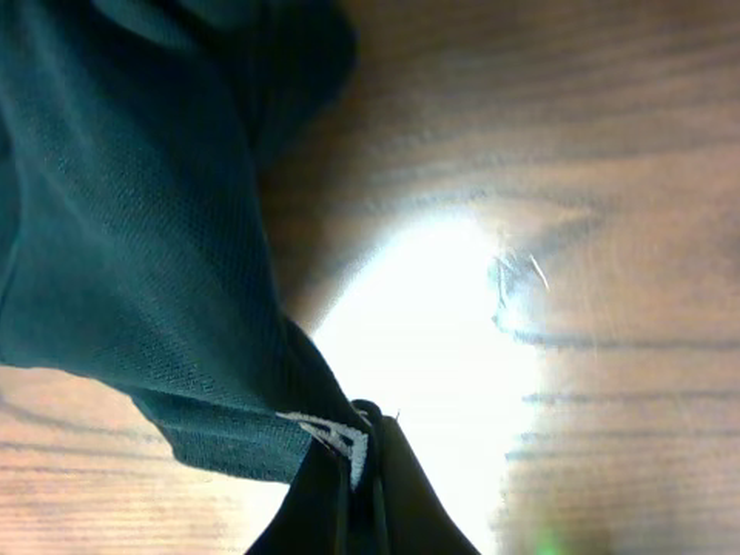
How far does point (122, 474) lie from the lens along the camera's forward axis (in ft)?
0.790

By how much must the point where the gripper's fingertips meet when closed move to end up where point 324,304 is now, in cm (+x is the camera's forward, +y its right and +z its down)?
(9.6, -1.5, -2.4)

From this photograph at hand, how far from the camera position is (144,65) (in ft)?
0.503

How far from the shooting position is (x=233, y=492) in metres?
0.234

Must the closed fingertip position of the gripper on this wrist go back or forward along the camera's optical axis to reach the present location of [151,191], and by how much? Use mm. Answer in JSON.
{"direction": "forward", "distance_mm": 50}

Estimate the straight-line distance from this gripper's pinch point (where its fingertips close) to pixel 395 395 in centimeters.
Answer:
10.7

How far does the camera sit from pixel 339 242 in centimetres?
18.1

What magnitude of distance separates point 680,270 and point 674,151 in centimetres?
4.0

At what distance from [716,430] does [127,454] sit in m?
0.250

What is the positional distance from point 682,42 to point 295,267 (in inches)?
5.52

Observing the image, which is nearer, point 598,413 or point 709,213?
point 709,213

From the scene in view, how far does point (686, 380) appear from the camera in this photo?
0.594 ft

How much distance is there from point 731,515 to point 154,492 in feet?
0.826

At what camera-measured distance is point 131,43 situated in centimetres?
15.4

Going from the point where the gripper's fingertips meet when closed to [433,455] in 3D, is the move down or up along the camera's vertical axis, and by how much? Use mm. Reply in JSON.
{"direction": "down", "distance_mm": 40}

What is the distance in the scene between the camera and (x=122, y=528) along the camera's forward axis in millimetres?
256

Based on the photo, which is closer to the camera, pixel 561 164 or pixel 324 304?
pixel 561 164

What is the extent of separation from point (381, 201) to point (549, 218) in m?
0.056

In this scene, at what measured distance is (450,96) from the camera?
0.158 metres

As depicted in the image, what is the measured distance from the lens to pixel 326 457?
0.077m

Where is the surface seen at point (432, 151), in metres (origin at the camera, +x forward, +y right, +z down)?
(0.165, 0.020, -0.041)

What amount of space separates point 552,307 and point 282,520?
142mm

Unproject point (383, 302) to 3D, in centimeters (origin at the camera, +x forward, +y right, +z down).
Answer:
(18.7, 0.5, 0.9)

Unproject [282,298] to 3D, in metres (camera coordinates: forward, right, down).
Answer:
(0.192, -0.034, 0.008)

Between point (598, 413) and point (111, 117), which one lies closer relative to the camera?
point (111, 117)
